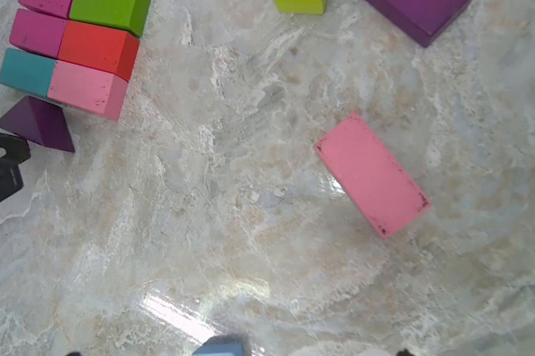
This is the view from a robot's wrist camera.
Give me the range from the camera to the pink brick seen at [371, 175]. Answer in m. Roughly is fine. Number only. 0.17
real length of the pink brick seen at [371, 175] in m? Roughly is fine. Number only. 0.06
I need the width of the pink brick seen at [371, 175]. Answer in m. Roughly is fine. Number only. 0.03
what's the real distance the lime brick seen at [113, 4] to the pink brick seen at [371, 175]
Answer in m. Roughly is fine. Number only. 0.21
